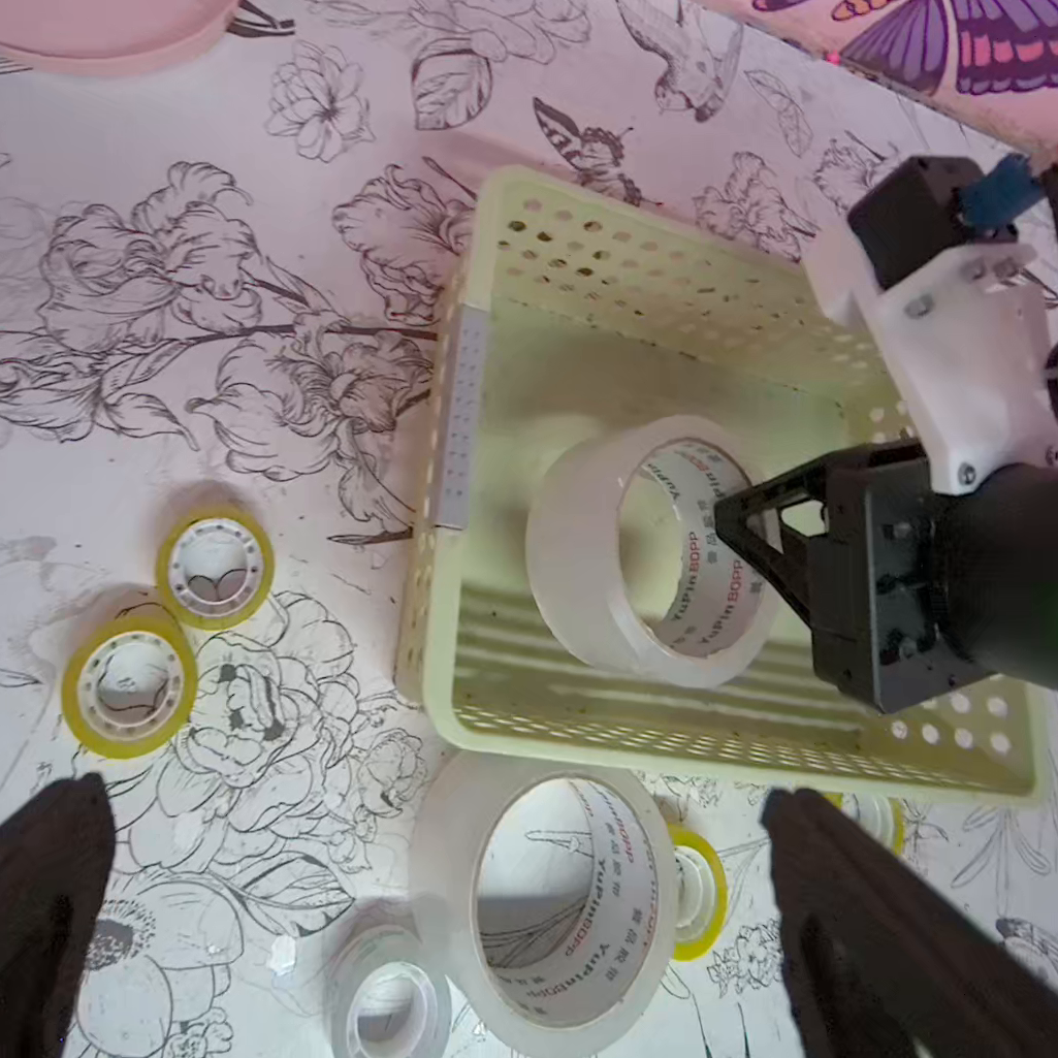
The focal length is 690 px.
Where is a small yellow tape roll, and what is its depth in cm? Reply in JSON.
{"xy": [129, 676], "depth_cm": 27.0}
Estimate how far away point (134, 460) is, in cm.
29.0
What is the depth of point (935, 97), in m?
0.559
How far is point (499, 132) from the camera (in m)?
0.394
